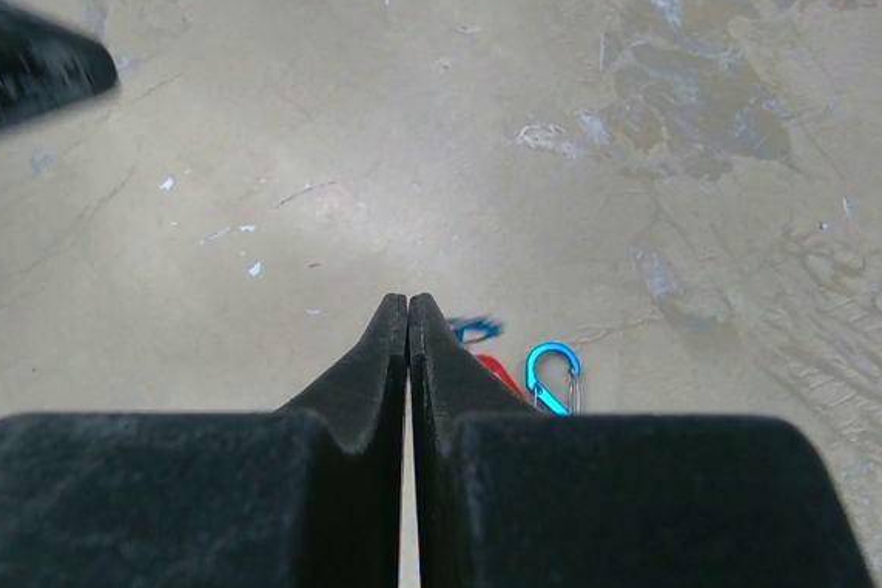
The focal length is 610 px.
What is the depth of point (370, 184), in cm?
29.5
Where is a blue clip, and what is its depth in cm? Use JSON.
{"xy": [565, 352], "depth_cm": 25.3}
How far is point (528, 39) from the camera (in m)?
0.297
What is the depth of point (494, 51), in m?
0.299
